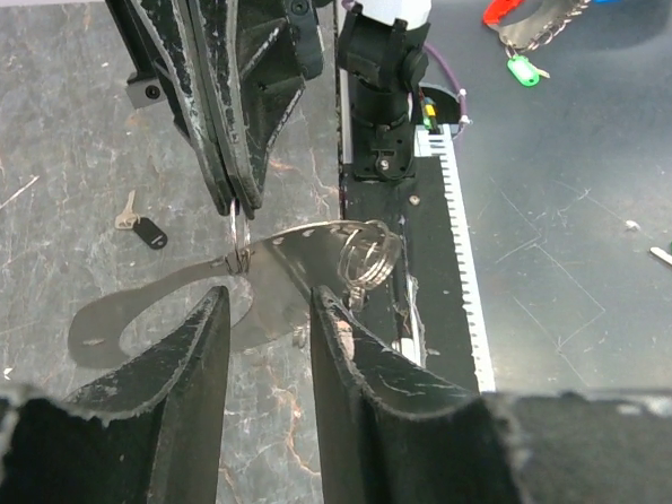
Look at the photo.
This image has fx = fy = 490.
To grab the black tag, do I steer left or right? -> left
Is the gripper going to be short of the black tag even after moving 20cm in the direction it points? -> yes
